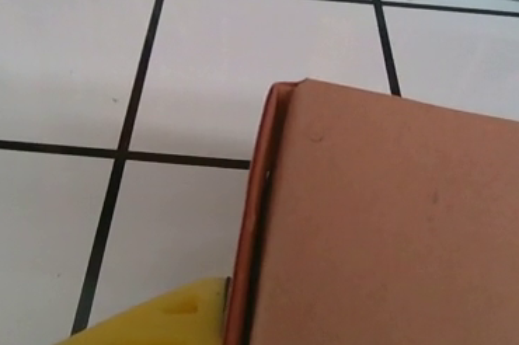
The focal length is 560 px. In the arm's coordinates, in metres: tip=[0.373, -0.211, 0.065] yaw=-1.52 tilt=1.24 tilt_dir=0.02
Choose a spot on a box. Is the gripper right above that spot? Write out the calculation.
Box: pixel (452, 275)
Spot straight below the gripper: (244, 308)
Error right in the image ≈ 0.025 m
Error up in the image ≈ -0.006 m, ignoring height (the point only appears above the landing spot because of the viewpoint)
Image right, in the arm's axes = (cos(yaw), sin(yaw)) = (cos(-1.52), sin(-1.52)) = (0.051, -0.999)
Image up, in the arm's axes = (-sin(yaw), cos(yaw)) = (0.999, 0.051)
Move = error right × image right + error up × image up = 0.025 × (0.051, -0.999) + (-0.006) × (0.999, 0.051) = (-0.005, -0.025) m
Goal = tip + move = (0.373, -0.211) + (-0.005, -0.025) = (0.368, -0.236) m
Distance to move = √((-0.005)² + (-0.025)²) = 0.025 m
Lined up (within 0.02 m)? 0.025 ≥ 0.02, so no
